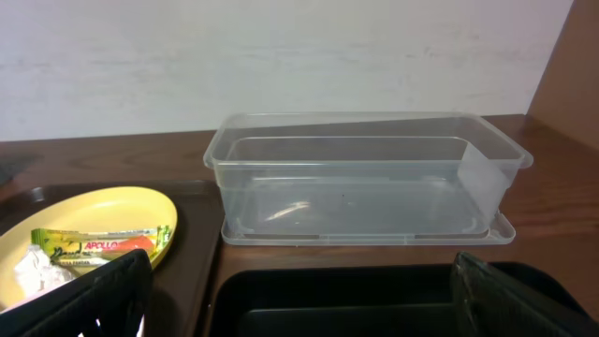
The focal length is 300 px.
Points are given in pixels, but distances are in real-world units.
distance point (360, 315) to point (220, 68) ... 0.47 meters
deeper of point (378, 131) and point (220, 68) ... Point (220, 68)
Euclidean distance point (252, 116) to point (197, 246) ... 0.17 meters
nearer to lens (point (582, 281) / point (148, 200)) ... Point (582, 281)
